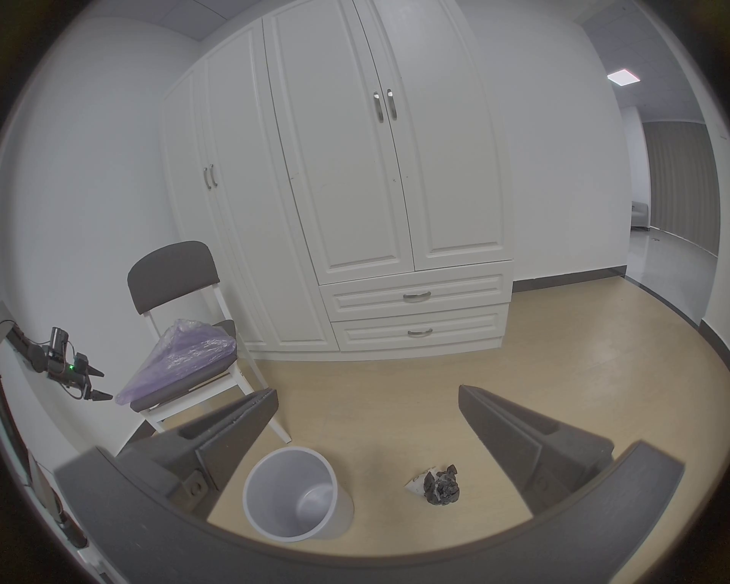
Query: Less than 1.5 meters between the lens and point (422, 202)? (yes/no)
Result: yes
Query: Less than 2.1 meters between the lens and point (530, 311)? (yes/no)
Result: yes
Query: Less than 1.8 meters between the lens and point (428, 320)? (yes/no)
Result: yes
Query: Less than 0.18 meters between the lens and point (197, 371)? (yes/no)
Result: no
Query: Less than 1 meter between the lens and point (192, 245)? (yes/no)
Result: yes
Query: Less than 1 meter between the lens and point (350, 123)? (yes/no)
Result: yes
